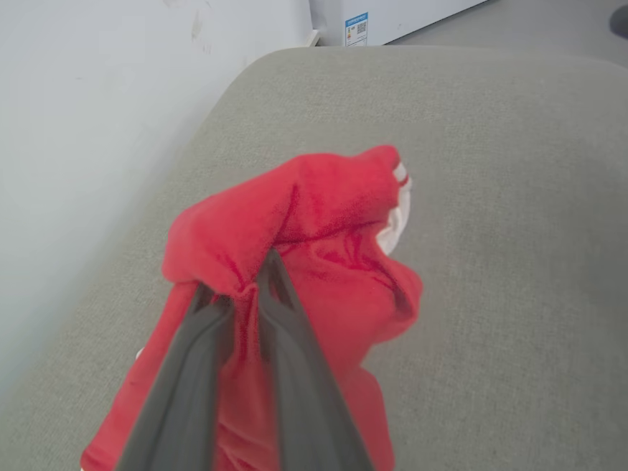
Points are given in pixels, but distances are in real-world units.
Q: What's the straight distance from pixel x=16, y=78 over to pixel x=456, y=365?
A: 50.5 cm.
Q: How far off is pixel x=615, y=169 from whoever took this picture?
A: 35.3 cm.
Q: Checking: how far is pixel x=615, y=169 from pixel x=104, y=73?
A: 58.6 cm.
